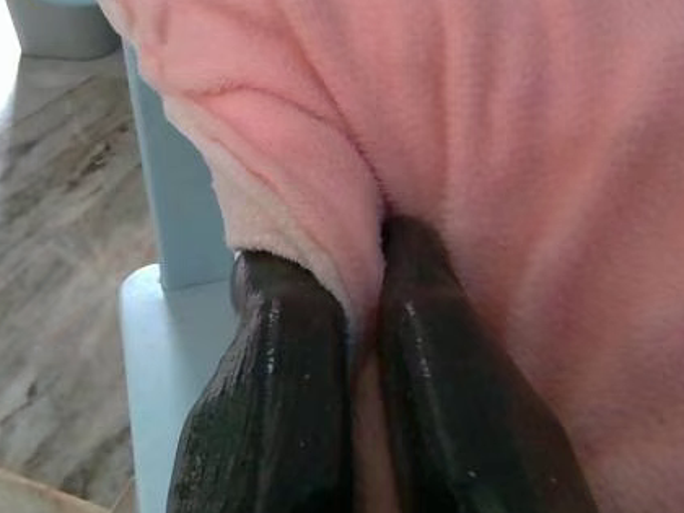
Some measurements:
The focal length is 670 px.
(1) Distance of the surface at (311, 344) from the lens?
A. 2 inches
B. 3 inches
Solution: B
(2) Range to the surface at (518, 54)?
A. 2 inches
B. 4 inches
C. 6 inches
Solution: B
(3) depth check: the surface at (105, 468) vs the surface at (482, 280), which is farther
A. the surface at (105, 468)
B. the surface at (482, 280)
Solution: A
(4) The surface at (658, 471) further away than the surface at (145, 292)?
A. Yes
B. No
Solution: B
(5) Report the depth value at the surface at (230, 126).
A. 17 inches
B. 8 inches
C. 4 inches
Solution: C
